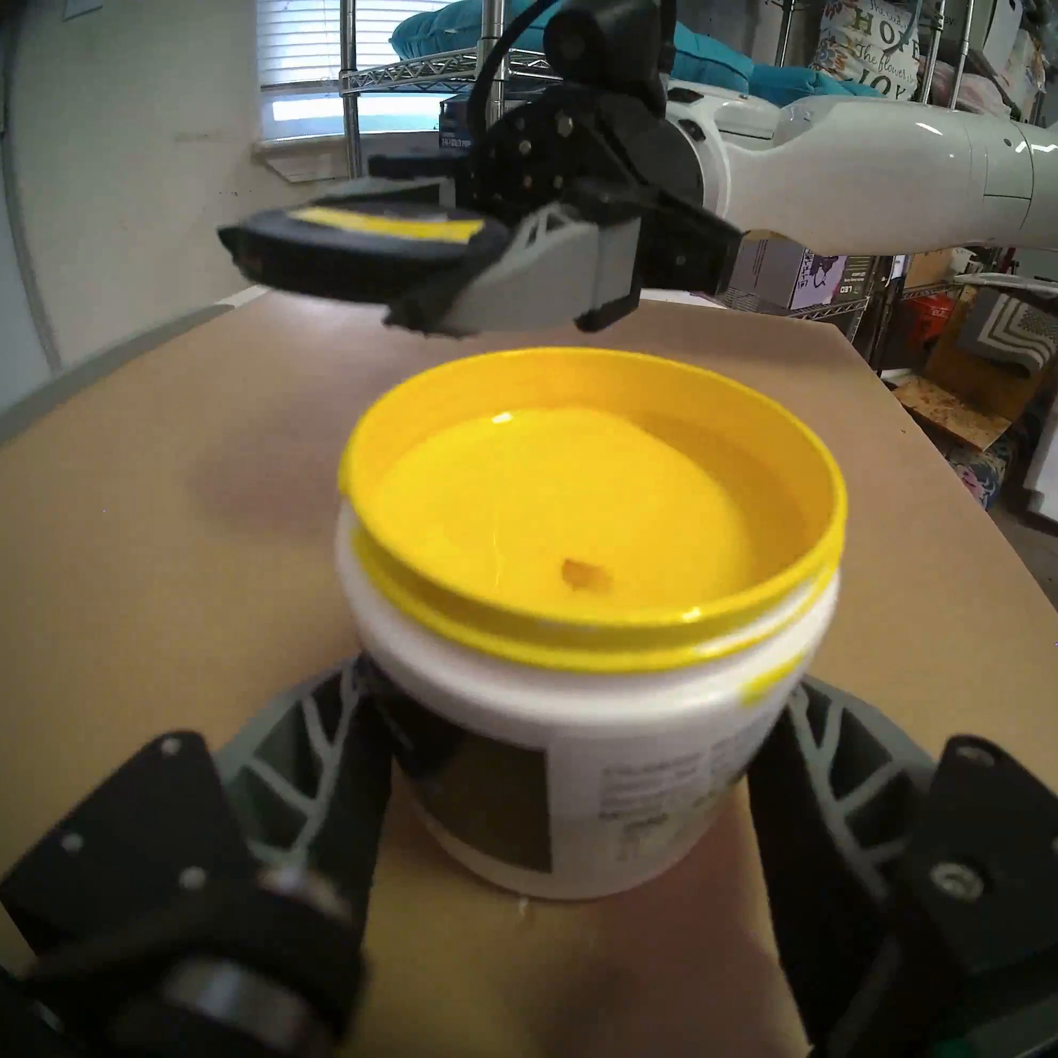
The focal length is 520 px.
> Not the length, the width: how wide is the paint jar (mm)? Tell me briefly.
Just about 65 millimetres.
> In this picture, how far from the camera is the paint jar (mm)? Tell me briefly.
Approximately 59 millimetres.
> The paint jar — how long is it (mm)? Tell me briefly.
Around 107 millimetres long.
